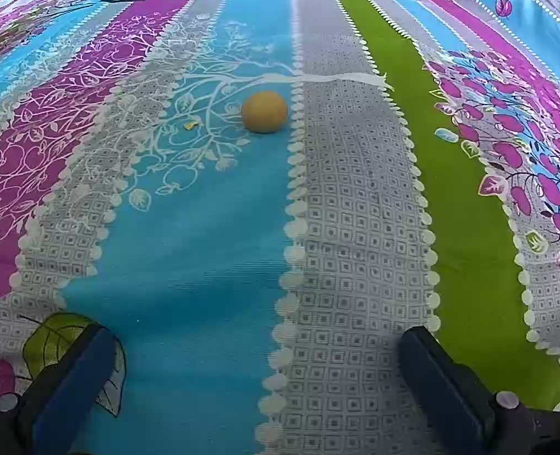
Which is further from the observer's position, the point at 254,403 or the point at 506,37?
the point at 506,37

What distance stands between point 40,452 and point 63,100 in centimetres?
20.9

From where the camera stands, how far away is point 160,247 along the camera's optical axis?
0.120 metres

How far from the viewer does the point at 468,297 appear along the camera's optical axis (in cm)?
11.0

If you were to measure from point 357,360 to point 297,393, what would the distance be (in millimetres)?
21

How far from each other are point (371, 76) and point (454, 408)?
0.208 meters

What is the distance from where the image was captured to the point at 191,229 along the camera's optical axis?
126 mm

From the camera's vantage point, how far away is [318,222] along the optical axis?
0.131 meters

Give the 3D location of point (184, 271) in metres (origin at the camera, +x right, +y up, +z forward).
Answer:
(-0.033, -0.015, 0.113)

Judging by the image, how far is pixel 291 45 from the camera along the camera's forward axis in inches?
9.27

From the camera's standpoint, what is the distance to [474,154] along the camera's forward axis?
0.541ft

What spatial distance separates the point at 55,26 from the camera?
0.277 metres

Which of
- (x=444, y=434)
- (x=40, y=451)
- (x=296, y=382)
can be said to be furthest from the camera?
(x=296, y=382)

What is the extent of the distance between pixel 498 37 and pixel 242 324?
0.498m

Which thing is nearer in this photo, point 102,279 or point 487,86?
point 102,279

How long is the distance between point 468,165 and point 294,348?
0.437 feet

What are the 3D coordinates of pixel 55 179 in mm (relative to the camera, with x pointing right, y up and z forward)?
(-108, 24, 136)

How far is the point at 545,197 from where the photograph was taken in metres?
0.151

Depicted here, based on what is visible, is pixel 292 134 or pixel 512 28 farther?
pixel 512 28

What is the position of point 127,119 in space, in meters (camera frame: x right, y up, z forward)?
(-0.084, 0.061, 0.168)

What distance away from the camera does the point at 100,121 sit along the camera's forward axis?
166 millimetres

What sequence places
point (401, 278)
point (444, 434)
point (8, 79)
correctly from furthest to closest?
1. point (8, 79)
2. point (401, 278)
3. point (444, 434)

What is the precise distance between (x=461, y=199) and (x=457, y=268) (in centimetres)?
4.0
